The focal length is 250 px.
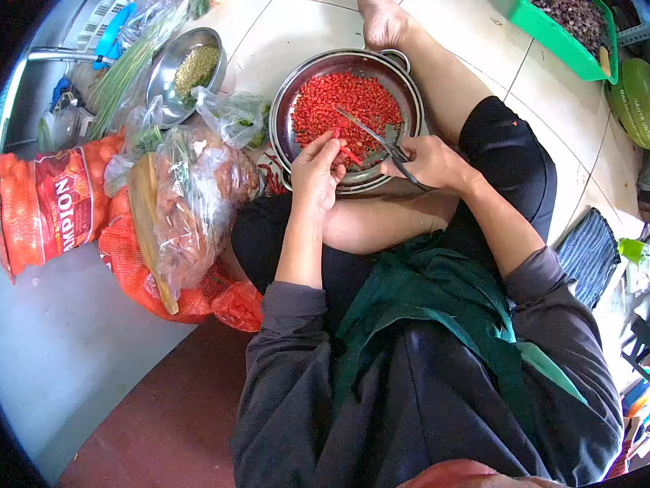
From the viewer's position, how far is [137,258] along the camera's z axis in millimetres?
485

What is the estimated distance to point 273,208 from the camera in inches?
19.78

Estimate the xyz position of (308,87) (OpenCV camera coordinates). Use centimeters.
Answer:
(-3.9, -30.7, 42.1)

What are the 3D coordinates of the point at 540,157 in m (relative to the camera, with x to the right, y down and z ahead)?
(0.296, -0.127, 0.235)

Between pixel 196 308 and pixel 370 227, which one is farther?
pixel 196 308

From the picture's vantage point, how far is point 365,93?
412 millimetres

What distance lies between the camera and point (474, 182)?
27.3 cm

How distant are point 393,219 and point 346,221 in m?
0.083

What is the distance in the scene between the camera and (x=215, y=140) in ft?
1.349

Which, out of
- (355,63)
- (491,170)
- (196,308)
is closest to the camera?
(491,170)

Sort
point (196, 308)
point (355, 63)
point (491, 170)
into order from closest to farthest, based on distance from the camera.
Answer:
point (491, 170)
point (355, 63)
point (196, 308)

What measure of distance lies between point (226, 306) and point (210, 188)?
28.0 cm

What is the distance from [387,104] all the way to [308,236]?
0.296 metres

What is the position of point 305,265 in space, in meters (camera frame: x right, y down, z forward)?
(-0.028, 0.030, 0.352)

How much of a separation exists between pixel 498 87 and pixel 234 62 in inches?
23.00

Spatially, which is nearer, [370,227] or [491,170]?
[491,170]

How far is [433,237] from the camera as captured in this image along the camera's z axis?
402 mm

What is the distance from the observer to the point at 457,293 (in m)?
0.329

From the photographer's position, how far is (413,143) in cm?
31.0

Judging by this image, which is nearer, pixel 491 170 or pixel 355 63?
pixel 491 170

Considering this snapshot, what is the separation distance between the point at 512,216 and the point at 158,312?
0.695 m

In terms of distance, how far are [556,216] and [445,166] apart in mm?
370

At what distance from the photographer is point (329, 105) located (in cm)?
42.2
